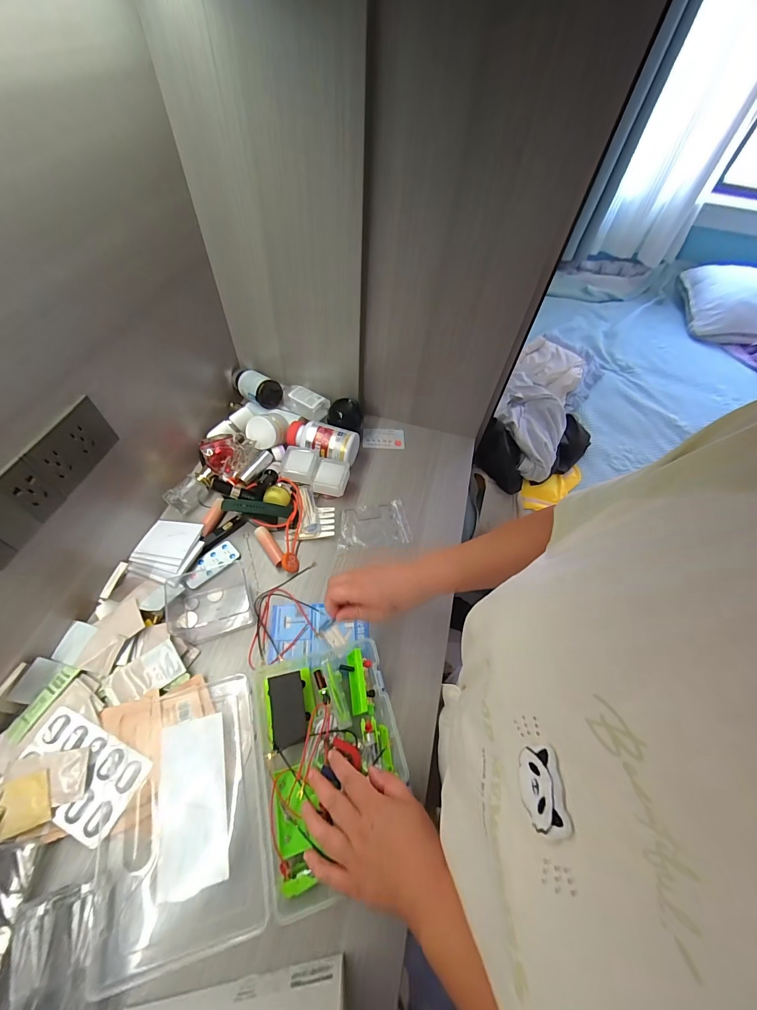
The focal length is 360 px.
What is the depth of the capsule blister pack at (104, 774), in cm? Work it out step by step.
Edge pixels: (28, 743), (126, 809)
Actual size ≈ 13.1 cm
Apparent size = sqrt((126 - 28)^2 + (809 - 743)^2) = 118 px
Depth = focal length * actual size / apparent size = 360 * 13.1 / 118 = 40.0 cm
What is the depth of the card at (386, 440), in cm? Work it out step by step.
Edge pixels: (362, 439), (404, 439)
Actual size ≈ 8.6 cm
Apparent size = 404 - 362 = 42 px
Depth = focal length * actual size / apparent size = 360 * 8.6 / 42 = 73.7 cm
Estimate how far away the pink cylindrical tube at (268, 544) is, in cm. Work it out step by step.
Edge pixels: (256, 526), (281, 566)
Actual size ≈ 7.5 cm
Apparent size = sqrt((281 - 256)^2 + (566 - 526)^2) = 47 px
Depth = focal length * actual size / apparent size = 360 * 7.5 / 47 = 57.4 cm
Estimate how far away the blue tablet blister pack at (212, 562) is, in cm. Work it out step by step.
Edge pixels: (184, 584), (236, 548)
Actual size ≈ 9.7 cm
Apparent size = sqrt((236 - 184)^2 + (584 - 548)^2) = 63 px
Depth = focal length * actual size / apparent size = 360 * 9.7 / 63 = 55.4 cm
